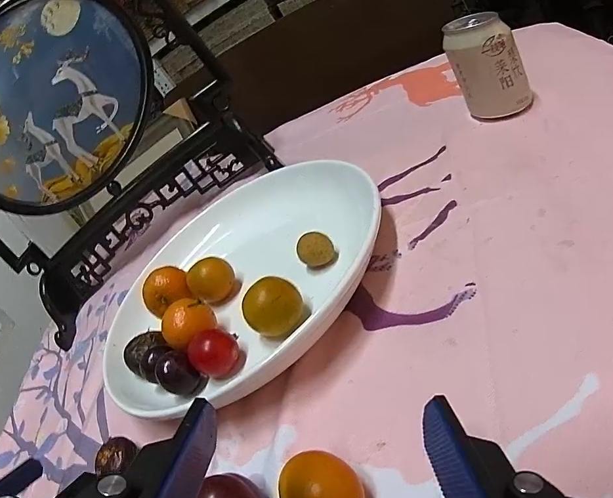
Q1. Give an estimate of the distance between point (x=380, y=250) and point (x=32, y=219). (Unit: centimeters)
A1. 151.3 cm

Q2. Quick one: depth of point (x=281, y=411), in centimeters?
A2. 21.1 cm

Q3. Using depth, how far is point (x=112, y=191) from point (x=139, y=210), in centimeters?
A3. 4.8 cm

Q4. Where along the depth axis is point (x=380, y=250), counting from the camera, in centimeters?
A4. 27.0 cm

